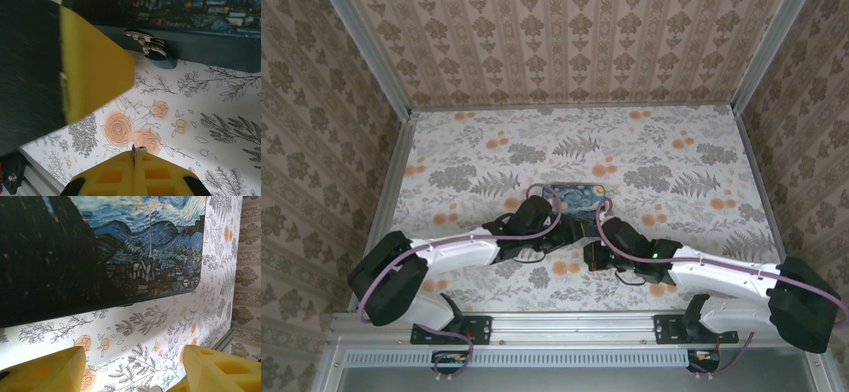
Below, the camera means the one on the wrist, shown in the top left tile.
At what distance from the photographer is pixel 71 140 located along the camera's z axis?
0.760 feet

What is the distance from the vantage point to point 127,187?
5.7cm

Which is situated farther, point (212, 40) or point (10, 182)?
point (10, 182)

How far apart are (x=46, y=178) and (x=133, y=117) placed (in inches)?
7.51

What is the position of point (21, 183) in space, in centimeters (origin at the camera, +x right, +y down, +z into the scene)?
(-20.5, 15.9, 29.2)

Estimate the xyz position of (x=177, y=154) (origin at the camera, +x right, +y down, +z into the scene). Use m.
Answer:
(0.044, 0.054, 0.154)

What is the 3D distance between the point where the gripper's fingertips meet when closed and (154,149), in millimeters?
78

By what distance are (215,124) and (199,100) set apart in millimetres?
25

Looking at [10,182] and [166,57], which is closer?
[166,57]

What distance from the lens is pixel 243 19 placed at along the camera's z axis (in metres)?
0.071

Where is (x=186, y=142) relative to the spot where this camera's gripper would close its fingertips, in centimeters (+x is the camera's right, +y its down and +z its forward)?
(5.1, 0.7, 5.7)

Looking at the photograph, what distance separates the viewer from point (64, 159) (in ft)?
0.774

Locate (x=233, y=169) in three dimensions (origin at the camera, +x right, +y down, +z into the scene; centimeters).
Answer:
(8.4, 5.9, 12.9)

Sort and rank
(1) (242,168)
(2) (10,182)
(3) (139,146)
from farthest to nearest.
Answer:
(2) (10,182) → (3) (139,146) → (1) (242,168)

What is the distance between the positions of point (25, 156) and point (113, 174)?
0.301 meters

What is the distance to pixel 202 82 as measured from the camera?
14.8cm

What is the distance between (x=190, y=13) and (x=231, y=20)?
20 millimetres

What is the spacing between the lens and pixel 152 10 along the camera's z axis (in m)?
0.096

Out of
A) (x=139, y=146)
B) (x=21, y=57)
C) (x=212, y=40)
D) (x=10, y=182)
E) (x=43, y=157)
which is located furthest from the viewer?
(x=10, y=182)

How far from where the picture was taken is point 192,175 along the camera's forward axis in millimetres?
64

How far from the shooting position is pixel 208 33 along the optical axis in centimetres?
7.9

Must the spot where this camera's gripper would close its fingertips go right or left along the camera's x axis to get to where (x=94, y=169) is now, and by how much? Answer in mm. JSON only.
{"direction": "left", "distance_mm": 18}

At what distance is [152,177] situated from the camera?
0.072m

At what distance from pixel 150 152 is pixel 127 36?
117 mm

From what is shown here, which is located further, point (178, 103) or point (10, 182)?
point (10, 182)

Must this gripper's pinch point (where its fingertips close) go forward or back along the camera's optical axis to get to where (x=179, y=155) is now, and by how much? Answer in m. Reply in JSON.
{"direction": "forward", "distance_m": 0.059}

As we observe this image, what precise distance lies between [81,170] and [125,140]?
8.5cm
